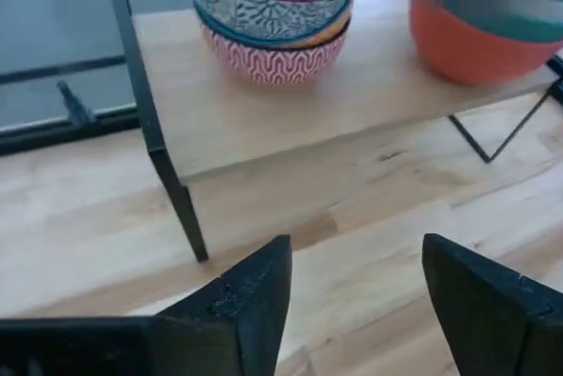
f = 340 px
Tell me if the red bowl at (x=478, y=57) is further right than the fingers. yep
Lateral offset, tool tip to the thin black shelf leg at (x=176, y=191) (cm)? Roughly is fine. 12 cm to the left
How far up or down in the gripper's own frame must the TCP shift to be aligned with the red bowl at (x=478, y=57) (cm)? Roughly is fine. 7 cm up
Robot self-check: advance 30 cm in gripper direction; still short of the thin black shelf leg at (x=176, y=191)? nope
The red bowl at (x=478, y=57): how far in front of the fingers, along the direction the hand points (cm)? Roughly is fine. approximately 22 cm
